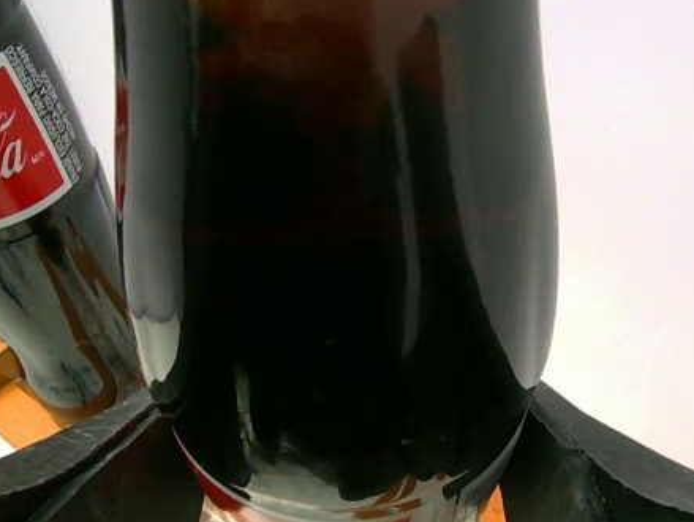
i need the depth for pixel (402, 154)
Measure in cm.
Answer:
~7.0 centimetres
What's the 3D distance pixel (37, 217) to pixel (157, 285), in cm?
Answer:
~12.7 centimetres
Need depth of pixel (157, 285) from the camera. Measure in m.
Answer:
~0.084 metres
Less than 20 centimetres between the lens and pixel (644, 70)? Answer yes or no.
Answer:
no
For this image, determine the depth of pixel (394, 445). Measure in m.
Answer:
~0.088 metres
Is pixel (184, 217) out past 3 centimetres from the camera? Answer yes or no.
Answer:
yes
